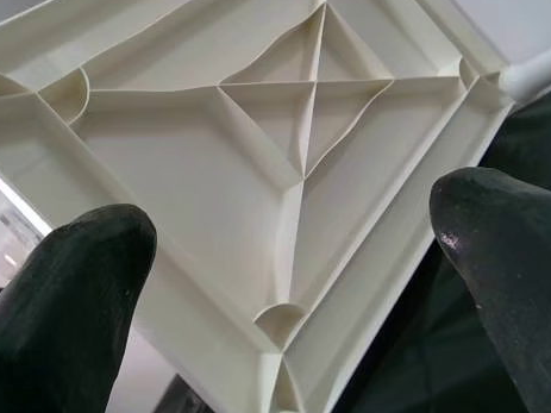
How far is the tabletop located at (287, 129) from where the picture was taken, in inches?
14.1 inches
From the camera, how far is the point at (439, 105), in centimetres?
46.8 centimetres
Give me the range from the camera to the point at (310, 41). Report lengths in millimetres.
400 millimetres
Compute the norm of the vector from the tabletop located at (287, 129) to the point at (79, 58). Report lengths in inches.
6.0 inches
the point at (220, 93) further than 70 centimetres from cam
No
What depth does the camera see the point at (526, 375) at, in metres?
0.075 metres
